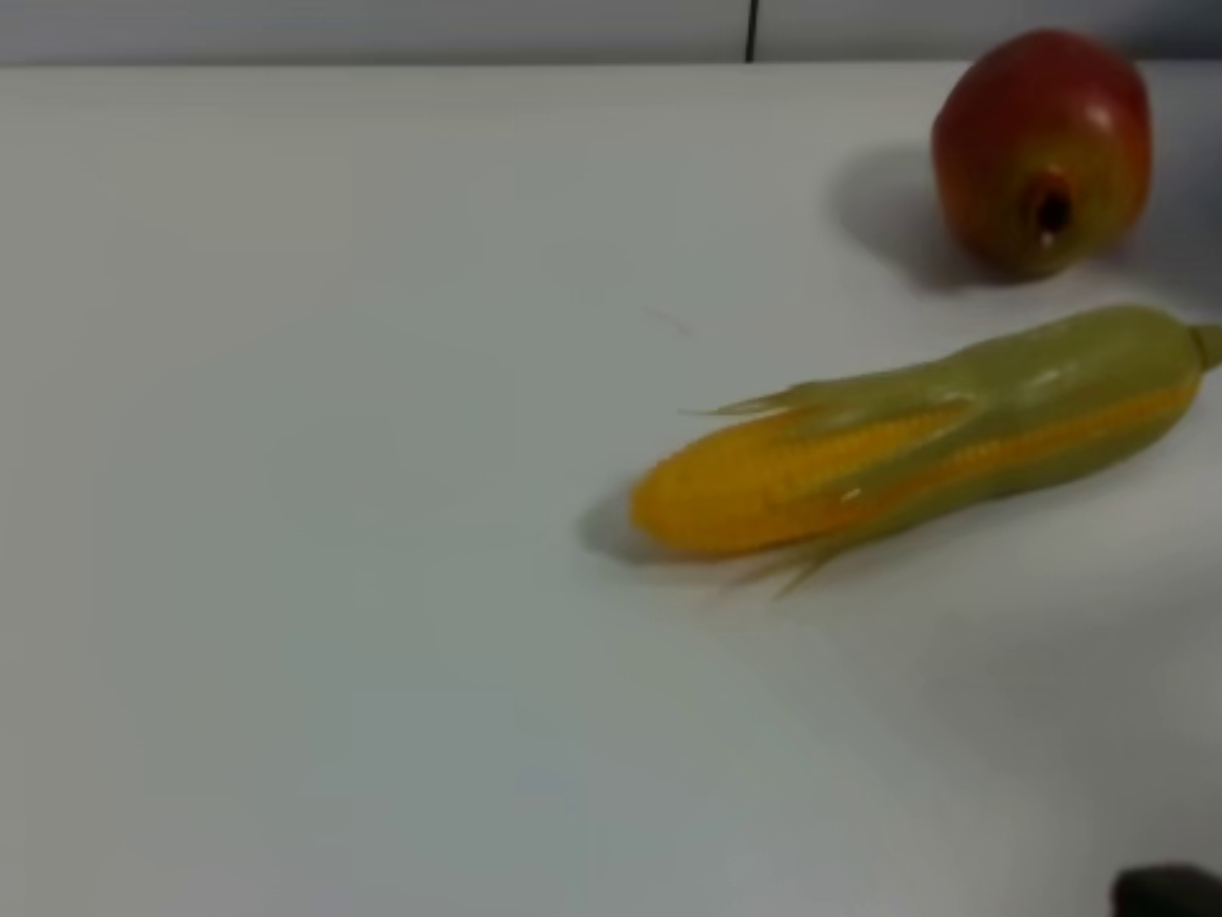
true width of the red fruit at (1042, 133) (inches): 2.5
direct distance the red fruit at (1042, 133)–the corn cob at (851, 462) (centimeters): 13.4
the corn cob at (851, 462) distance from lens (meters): 0.413
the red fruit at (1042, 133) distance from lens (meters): 0.467
